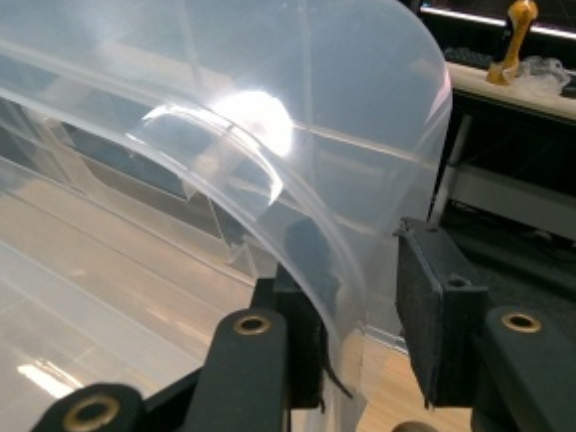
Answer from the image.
Operator: is the monitor at (565, 8) closer than 7 ft to the camera
Robot: Yes
Operator: Along the viewing direction, how far away is the spot at pixel (521, 233)? Roughly is fine.
Robot: About 6 ft
Operator: depth of the spot at pixel (517, 84)
Roughly is fine.
Robot: About 3 ft
Operator: Range to the spot at pixel (543, 192)? Roughly is fine.
Robot: About 4 ft
Operator: Give me the range from the camera to the spot at pixel (483, 253). Roughly is fine.
Robot: About 5 ft
Operator: Which has the larger depth value, the spot at pixel (397, 371) or the spot at pixel (563, 409)?
Robot: The spot at pixel (397, 371)
Operator: How far is the spot at pixel (397, 371) to the spot at pixel (543, 192)? Roughly is fine.
Robot: About 4 ft
